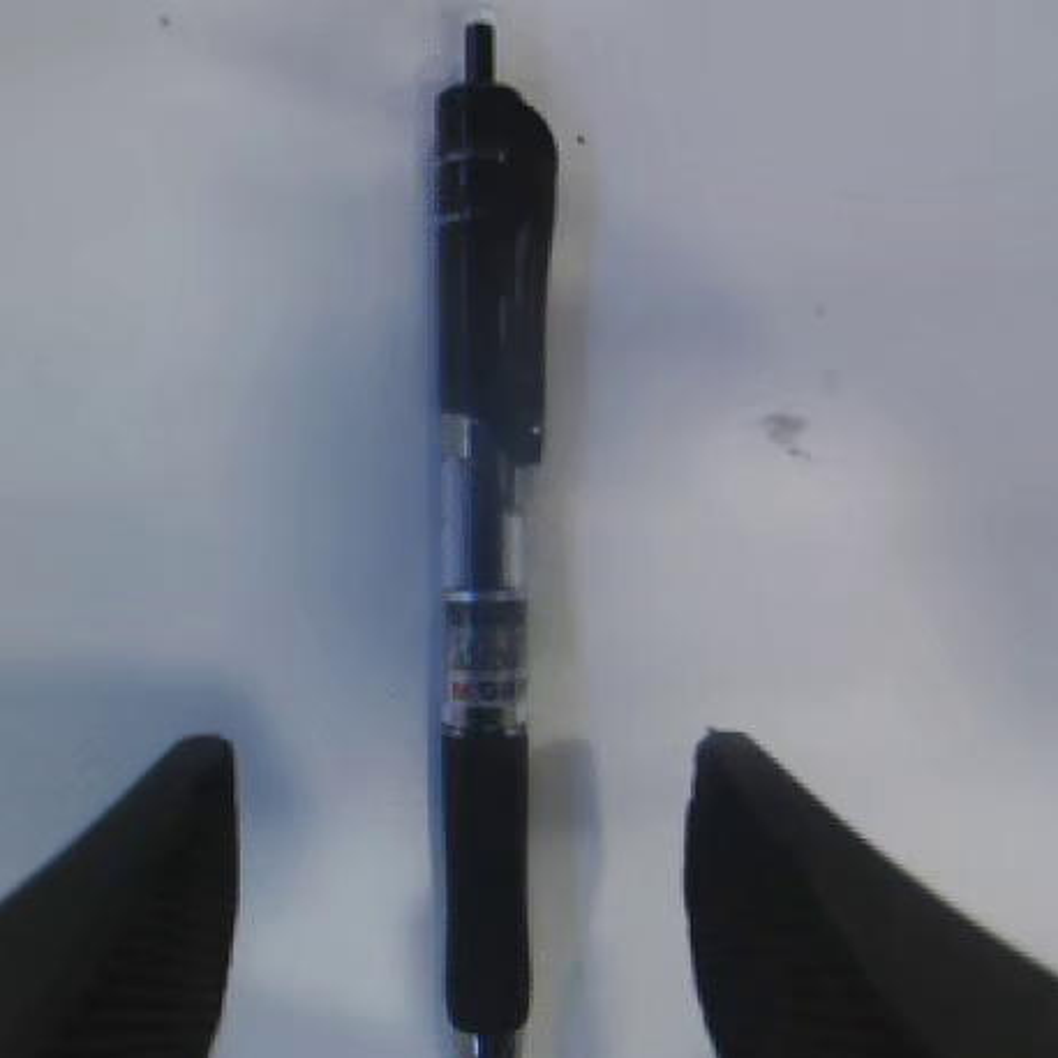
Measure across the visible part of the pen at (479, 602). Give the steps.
True size ≈ 12.1 cm
Edges: (465, 1044), (497, 79)
Size in the image = √((497 - 465)² + (1044 - 79)²) = 966 px
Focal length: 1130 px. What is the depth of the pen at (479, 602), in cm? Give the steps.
Depth = focal length × true size / size in the image = 1130 × 12.1 / 966 = 14.2 cm
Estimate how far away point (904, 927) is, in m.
0.081
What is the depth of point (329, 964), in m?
0.152
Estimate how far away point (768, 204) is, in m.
0.150
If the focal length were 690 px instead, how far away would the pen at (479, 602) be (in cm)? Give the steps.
Depth = focal length × true size / size in the image = 690 × 12.1 / 966 = 8.6 cm
